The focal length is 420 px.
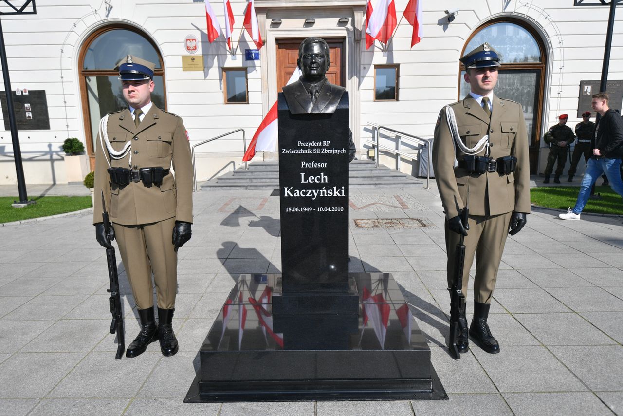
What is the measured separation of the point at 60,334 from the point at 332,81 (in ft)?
32.9

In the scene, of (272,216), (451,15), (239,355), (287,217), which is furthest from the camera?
(451,15)

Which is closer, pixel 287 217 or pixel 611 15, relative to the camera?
pixel 287 217

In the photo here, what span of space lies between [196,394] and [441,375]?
160 centimetres

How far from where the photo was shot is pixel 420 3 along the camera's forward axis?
35.6ft

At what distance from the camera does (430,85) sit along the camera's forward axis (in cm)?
1187

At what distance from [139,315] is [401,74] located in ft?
33.7

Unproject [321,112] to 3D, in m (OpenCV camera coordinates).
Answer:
(0.07, -0.68, 3.04)

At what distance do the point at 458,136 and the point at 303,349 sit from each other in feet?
5.97

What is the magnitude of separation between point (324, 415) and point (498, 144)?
216 centimetres

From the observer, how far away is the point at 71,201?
9594mm

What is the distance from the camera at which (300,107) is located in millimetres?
3045

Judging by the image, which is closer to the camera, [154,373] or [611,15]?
[154,373]

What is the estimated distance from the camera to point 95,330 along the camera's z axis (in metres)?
3.56

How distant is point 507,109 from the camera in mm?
3051

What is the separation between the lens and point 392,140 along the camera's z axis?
1216 cm

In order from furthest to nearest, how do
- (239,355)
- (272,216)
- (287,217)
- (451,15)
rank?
1. (451,15)
2. (272,216)
3. (287,217)
4. (239,355)

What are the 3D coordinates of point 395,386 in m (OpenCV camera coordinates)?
(0.53, 1.13, 2.69)

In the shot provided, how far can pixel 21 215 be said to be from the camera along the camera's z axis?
27.2 feet

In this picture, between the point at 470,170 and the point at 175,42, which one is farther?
the point at 175,42

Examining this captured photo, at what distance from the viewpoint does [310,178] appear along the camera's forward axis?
3152 millimetres

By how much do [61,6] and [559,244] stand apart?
1344 centimetres

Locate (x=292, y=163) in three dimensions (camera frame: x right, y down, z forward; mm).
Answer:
(-139, -330, 3135)
